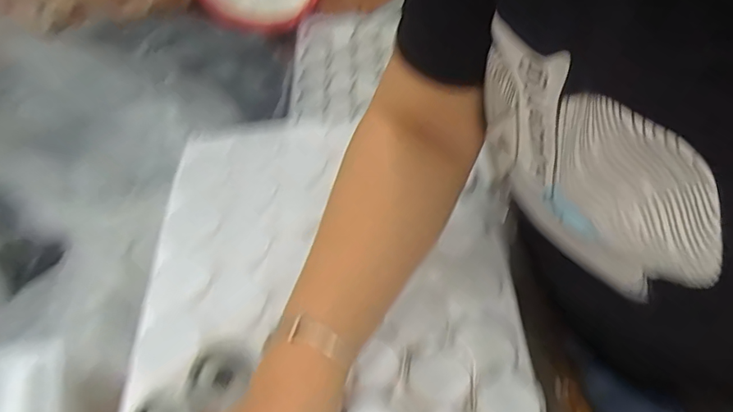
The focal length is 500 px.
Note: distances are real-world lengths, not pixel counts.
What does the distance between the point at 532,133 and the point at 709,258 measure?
0.105 metres

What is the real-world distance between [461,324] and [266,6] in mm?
851

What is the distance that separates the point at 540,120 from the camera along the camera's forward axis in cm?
26.1

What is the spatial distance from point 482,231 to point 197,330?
0.799 feet

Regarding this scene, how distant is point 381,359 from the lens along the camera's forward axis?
0.368 m

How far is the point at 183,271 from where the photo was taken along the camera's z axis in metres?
0.436

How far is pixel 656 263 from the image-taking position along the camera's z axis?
24.1 cm

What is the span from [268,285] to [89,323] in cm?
17.3

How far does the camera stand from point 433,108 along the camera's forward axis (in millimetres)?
322

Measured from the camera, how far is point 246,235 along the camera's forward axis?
17.78 inches

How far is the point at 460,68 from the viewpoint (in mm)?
307

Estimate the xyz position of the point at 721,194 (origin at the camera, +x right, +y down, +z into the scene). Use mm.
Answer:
(148, -5, 197)

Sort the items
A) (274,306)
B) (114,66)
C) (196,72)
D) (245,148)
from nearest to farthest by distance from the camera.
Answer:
(274,306)
(245,148)
(114,66)
(196,72)

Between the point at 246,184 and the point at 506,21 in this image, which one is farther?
the point at 246,184

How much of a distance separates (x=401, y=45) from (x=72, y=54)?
1.641 ft

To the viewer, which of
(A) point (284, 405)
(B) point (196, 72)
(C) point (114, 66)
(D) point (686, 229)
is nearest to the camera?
(D) point (686, 229)

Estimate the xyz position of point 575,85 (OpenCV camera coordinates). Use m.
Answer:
(0.103, -0.059, 0.235)

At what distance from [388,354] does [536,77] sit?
224 millimetres

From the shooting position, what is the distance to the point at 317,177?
480mm

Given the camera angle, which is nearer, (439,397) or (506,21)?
(506,21)

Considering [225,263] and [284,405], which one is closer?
[284,405]

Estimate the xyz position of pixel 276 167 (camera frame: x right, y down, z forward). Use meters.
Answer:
(-0.087, -0.038, 0.495)

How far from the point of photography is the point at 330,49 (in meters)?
0.970
